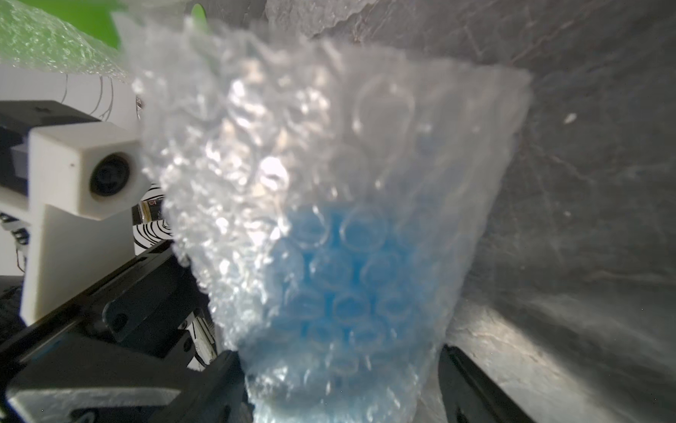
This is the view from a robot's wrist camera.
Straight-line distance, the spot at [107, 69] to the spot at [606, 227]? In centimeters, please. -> 38.0 centimetres
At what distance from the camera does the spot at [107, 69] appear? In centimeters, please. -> 25.4 centimetres
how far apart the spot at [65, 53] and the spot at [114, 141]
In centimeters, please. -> 21.3 centimetres
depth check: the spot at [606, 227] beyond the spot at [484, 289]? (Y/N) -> N
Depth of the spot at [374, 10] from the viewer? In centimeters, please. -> 12.2 centimetres
